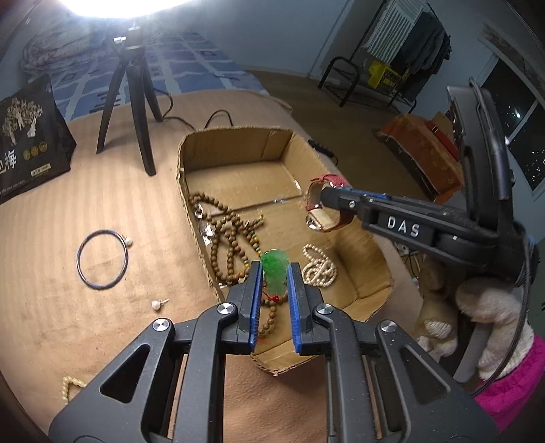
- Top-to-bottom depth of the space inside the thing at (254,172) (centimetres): 5.6
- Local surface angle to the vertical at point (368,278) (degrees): 4
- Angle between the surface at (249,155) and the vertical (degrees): 11
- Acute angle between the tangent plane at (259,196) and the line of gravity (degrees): 89
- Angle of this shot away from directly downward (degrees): 37
